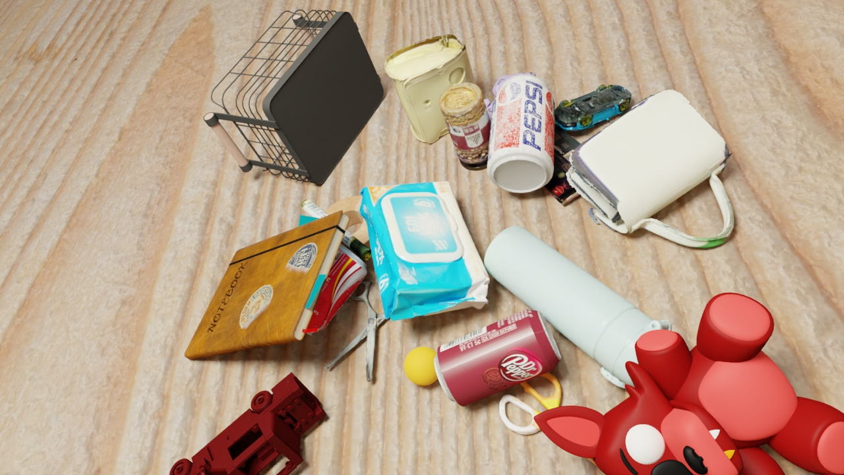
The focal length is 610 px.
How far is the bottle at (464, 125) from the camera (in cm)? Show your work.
Endpoints: (456, 84), (480, 169)
Real size ≈ 11.5 cm
Apparent size = sqrt((480 - 456)^2 + (169 - 84)^2) = 88 px
Depth = focal length * real size / apparent size = 610 * 11.5 / 88 = 79.7 cm
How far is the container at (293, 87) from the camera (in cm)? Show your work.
Endpoints: (358, 30), (238, 164)
Real size ≈ 26.8 cm
Apparent size = sqrt((358 - 238)^2 + (164 - 30)^2) = 180 px
Depth = focal length * real size / apparent size = 610 * 26.8 / 180 = 90.8 cm
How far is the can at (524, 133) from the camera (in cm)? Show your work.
Endpoints: (520, 74), (520, 193)
Real size ≈ 14.6 cm
Apparent size = 193 - 74 = 119 px
Depth = focal length * real size / apparent size = 610 * 14.6 / 119 = 74.8 cm
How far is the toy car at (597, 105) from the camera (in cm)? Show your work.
Endpoints: (555, 123), (630, 93)
Real size ≈ 10.5 cm
Apparent size = sqrt((630 - 555)^2 + (123 - 93)^2) = 81 px
Depth = focal length * real size / apparent size = 610 * 10.5 / 81 = 79.1 cm
